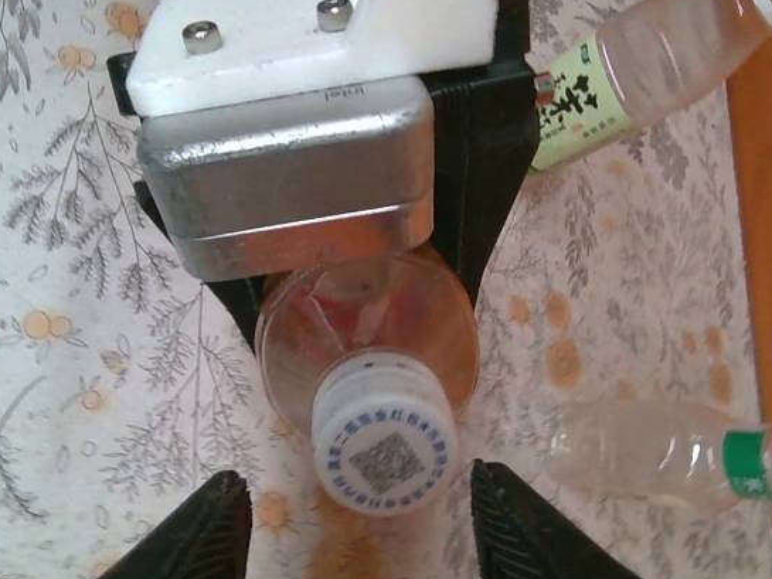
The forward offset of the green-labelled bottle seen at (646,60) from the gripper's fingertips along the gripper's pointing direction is 9.3 inches.
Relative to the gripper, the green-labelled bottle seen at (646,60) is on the right.
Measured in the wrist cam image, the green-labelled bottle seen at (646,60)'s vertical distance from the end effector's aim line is 2.3 inches up.
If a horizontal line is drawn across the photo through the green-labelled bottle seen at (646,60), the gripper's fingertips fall below it.
